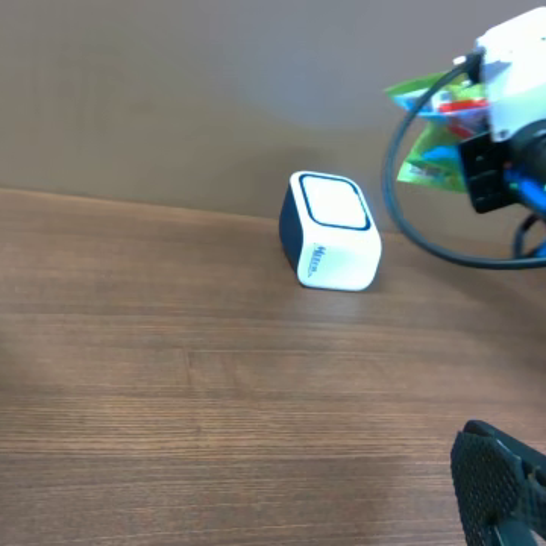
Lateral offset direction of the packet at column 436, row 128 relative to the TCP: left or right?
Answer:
Right.
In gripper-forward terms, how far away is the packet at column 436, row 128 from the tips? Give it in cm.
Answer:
Around 34.1cm.
